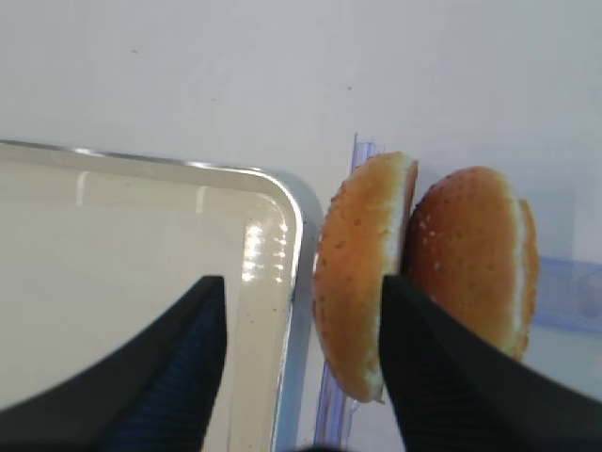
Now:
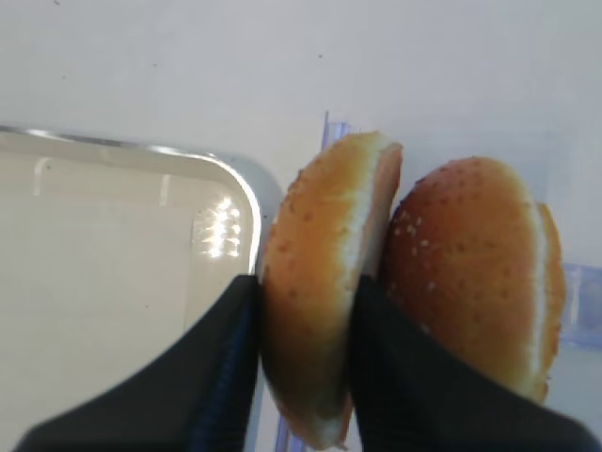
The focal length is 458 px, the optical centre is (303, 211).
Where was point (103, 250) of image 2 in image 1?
[172, 251]
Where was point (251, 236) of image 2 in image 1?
[294, 239]
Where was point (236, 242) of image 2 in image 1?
[282, 244]
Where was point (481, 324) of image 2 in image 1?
[474, 291]
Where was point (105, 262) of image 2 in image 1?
[174, 262]
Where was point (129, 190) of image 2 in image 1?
[193, 202]
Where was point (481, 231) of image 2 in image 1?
[474, 221]
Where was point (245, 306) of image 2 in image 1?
on the gripper
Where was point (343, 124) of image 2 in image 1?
[370, 144]
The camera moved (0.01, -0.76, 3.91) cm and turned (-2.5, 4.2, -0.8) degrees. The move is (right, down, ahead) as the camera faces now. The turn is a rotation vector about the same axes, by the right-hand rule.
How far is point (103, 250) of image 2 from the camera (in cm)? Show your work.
Same point in image 1: (172, 251)
Lens distortion: small
Without the rotation = (172, 251) rotated by (2.5, -4.2, 0.8) degrees = (135, 230)
Shift in x = 135 - 103 = 32 px
Pixels from centre = 135 - 303 = -168 px
Depth = (focal length * move right - pixels from centre * move ahead) / shift = (458 * 0.01 - (-168) * 3.91) / 32 = (4.58 - (-656.88)) / 32 = 661.46 / 32 = 20.7 cm
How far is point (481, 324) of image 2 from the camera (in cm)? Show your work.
Same point in image 1: (474, 291)
Lens distortion: small
Without the rotation = (474, 291) rotated by (2.5, -4.2, 0.8) degrees = (435, 271)
Shift in y = 271 - 324 = -53 px
Pixels from centre = 271 - 211 = 60 px
Depth = (focal length * move down - pixels from centre * move ahead) / shift = (458 * (-0.76) - 60 * 3.91) / (-53) = (-348.08 - 234.6) / (-53) = -582.68 / (-53) = 11.0 cm
